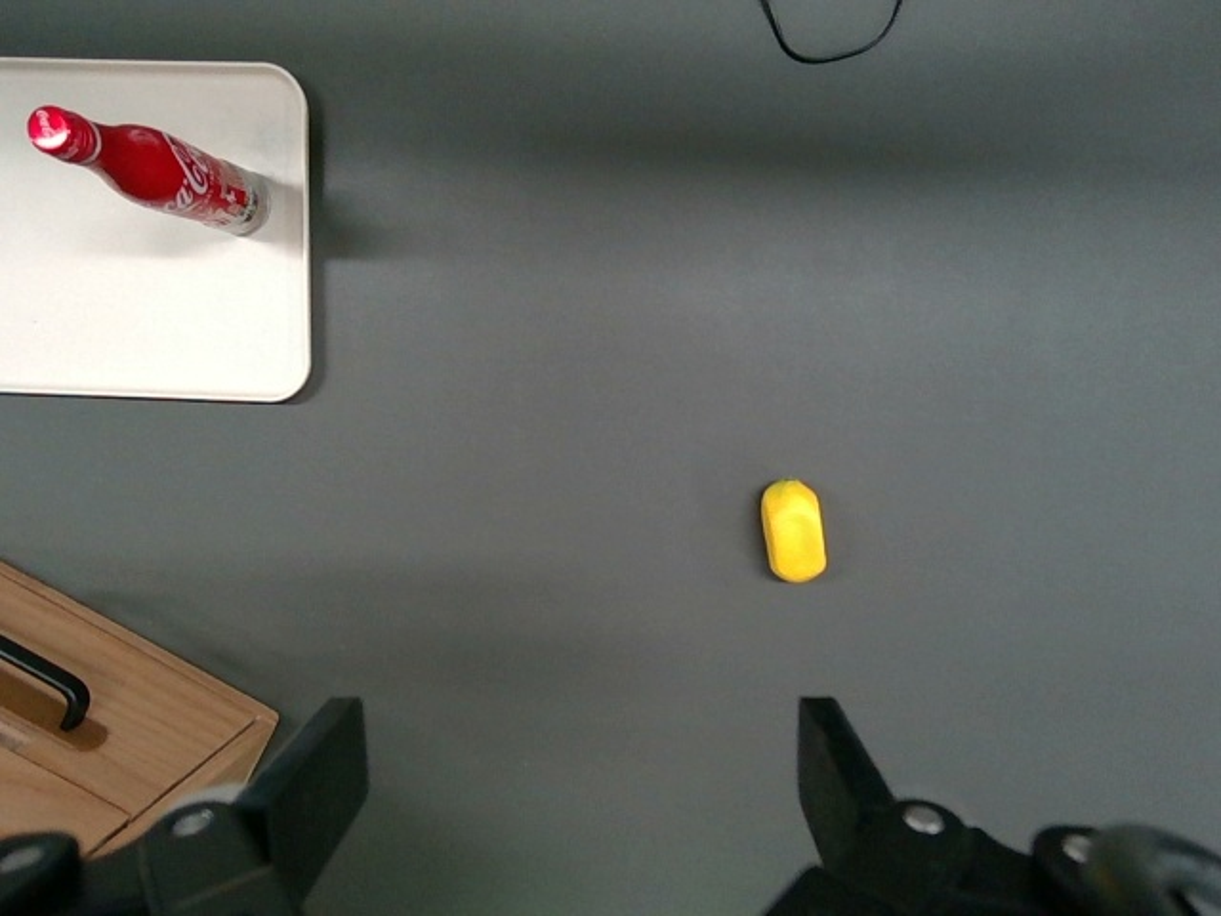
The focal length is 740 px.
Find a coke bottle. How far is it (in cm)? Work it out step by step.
Location: (149, 168)
Endpoints: (131, 199), (161, 131)
Apparent span = √((161 - 131)² + (199 - 131)²) = 74 px
True span ≈ 5.0 cm
Depth = focal length × true span / apparent span = 740 × 5.0 / 74 = 50.0 cm
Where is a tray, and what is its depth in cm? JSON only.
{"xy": [153, 304], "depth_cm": 61.0}
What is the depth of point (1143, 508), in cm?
59.1
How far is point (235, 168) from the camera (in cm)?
56.4
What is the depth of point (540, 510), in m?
0.614
